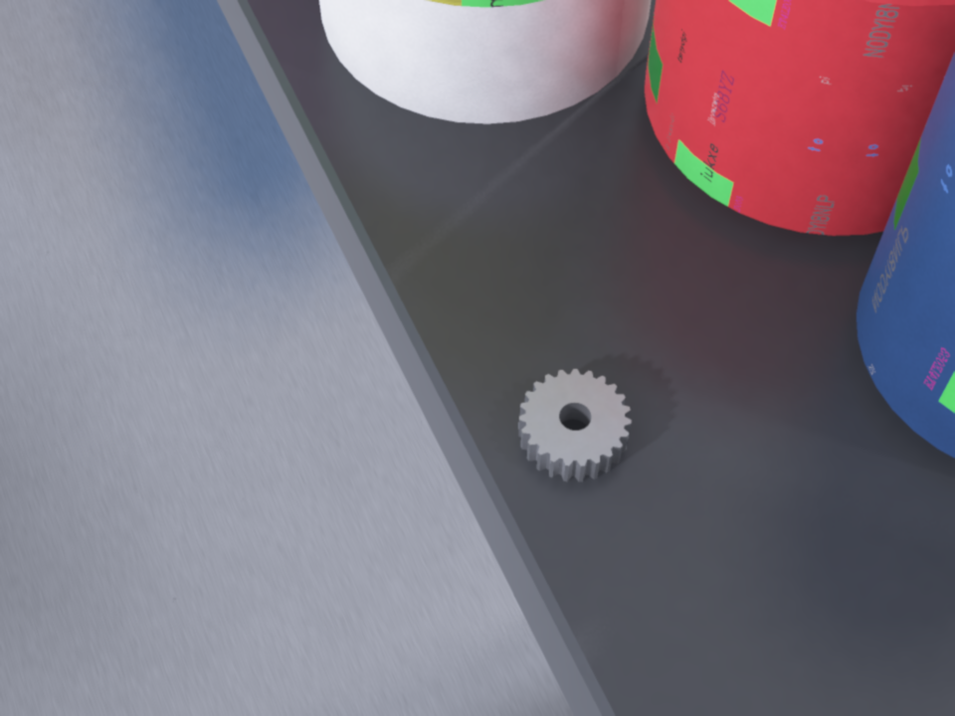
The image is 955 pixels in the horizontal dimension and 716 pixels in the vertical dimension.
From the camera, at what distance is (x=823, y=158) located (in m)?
0.314

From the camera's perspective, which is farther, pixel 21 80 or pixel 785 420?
pixel 21 80

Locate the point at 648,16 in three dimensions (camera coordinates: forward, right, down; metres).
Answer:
(0.379, 0.045, -0.090)

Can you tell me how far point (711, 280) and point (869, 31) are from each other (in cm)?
7.5

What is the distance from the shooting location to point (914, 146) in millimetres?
311

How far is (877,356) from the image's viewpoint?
310 millimetres

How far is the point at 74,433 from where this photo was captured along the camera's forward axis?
3.553 feet

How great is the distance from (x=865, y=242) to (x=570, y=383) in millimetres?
85

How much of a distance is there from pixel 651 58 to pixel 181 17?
3.412 ft

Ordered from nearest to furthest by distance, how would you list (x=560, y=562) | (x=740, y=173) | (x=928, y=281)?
(x=928, y=281), (x=560, y=562), (x=740, y=173)

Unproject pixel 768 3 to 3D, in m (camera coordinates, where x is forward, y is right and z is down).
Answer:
(0.287, 0.058, -0.071)

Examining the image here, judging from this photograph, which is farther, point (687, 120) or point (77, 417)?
point (77, 417)

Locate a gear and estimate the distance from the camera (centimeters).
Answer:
(569, 444), 30.6 centimeters

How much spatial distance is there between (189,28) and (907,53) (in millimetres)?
1101

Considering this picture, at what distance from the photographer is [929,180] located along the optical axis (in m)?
0.270

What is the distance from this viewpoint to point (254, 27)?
0.382 metres

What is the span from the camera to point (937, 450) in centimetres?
31.3

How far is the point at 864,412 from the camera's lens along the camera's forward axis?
31.8cm
